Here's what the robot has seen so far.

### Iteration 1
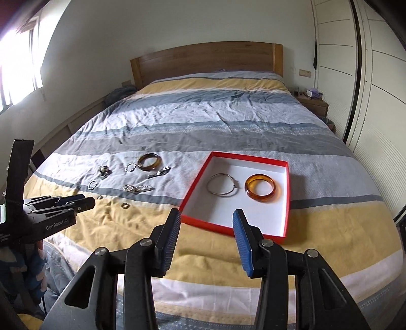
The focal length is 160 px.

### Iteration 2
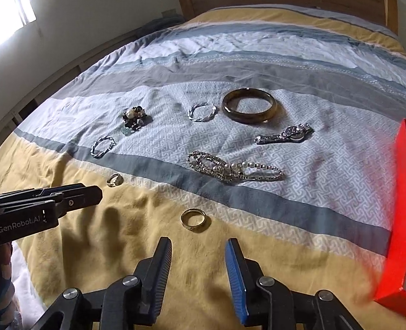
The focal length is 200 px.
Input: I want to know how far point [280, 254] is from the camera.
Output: around 12.4 centimeters
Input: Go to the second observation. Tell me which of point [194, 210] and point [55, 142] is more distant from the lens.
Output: point [55, 142]
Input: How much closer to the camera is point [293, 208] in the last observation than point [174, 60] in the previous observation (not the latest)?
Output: 132.7 centimeters
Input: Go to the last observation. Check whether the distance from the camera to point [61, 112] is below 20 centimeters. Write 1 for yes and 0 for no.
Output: 0
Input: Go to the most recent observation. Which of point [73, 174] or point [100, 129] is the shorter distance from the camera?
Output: point [73, 174]
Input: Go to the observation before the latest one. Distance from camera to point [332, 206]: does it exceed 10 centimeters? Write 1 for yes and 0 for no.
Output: 1
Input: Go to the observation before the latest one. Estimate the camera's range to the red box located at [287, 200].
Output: around 28.6 centimeters
